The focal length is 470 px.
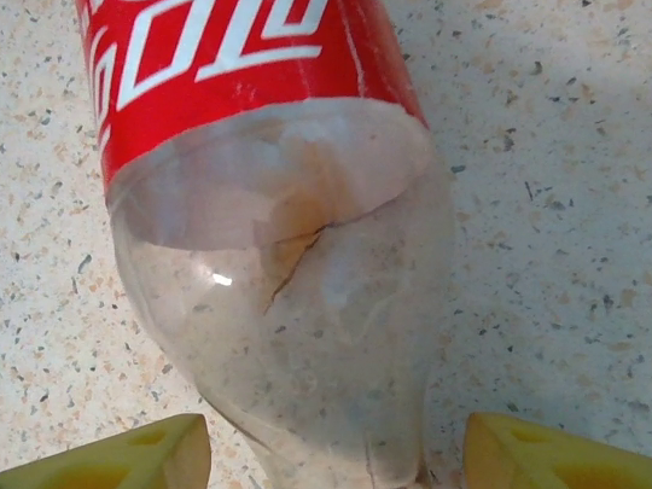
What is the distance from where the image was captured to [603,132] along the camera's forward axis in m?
0.110

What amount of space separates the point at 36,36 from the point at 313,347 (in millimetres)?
163

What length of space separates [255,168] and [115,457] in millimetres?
49

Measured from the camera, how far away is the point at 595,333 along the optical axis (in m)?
0.101

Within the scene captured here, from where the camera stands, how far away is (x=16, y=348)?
14.2cm

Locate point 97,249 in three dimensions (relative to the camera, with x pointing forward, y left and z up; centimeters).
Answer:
(14.1, 6.8, -0.1)

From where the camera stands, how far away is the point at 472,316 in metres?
0.109

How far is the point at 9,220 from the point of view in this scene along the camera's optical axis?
15.2cm

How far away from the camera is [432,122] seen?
12.1cm

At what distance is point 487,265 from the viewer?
0.362ft

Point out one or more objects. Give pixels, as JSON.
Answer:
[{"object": "red-labelled bottle", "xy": [279, 269]}]

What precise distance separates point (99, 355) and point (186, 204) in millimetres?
90

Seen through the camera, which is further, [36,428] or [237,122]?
[36,428]

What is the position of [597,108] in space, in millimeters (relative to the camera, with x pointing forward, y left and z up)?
(111, -64, 32)

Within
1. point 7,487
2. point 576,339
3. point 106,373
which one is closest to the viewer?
point 7,487

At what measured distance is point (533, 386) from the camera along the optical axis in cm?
10.3

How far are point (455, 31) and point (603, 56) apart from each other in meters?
0.036

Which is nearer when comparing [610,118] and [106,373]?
[610,118]
